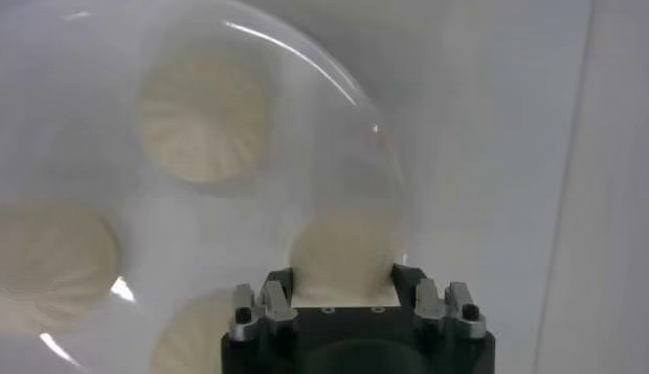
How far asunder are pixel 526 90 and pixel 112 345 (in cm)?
39.1

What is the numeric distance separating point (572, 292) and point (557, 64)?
22.4cm

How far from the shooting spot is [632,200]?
353mm

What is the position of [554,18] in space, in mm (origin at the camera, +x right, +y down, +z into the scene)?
(206, -151, 307)

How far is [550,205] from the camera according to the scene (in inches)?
12.74

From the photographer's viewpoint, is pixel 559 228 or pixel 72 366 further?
pixel 559 228

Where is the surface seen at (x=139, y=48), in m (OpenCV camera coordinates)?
(-0.116, -0.087, 0.218)

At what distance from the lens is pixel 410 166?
28.1 cm

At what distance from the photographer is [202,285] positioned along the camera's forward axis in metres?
0.259

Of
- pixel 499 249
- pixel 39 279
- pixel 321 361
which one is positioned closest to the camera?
pixel 321 361

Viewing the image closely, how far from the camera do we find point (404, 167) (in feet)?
0.916

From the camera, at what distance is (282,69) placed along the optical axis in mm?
237

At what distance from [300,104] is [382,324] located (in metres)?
0.157

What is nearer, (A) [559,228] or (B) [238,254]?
(B) [238,254]

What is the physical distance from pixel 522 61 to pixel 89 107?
33.7 centimetres

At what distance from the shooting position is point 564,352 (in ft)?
1.123

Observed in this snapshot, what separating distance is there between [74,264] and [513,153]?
362mm

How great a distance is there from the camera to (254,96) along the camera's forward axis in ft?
0.764

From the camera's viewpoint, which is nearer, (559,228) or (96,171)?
(96,171)

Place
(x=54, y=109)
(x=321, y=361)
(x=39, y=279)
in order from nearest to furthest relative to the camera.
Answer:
(x=321, y=361), (x=54, y=109), (x=39, y=279)

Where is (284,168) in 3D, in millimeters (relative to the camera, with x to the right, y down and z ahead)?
(-30, -14, 260)

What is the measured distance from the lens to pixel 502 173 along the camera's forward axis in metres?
0.306

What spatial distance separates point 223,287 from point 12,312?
13.8 centimetres
